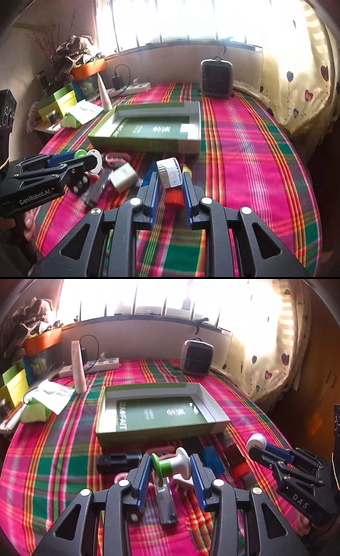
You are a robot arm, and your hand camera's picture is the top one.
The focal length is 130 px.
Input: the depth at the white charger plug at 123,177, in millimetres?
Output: approx. 184 mm
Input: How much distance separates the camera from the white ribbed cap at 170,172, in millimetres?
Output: approx. 110 mm
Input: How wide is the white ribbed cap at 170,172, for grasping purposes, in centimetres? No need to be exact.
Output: approx. 2 cm
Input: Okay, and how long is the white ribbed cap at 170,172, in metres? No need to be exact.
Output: approx. 0.03 m
